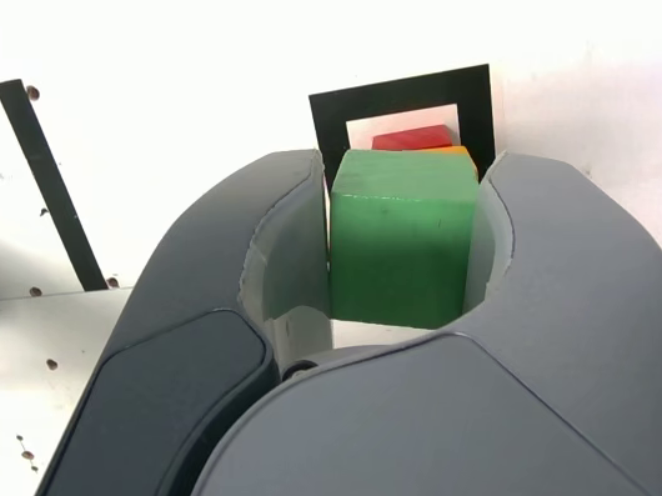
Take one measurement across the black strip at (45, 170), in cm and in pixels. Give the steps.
True span ≈ 14.8 cm
Endpoints: (7, 82), (97, 289)
Span in the image = √((97 − 7)² + (289 − 82)²) = 226 px
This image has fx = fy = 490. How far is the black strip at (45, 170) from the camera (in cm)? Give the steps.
Distance from the camera = focal length × true span ÷ span in the image = 490 × 14.8 ÷ 226 = 32.1 cm
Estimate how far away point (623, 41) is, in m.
0.242
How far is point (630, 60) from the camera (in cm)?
24.5
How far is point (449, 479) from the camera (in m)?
0.049
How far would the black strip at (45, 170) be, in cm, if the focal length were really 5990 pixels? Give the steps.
Distance from the camera = focal length × true span ÷ span in the image = 5990 × 14.8 ÷ 226 = 392.3 cm
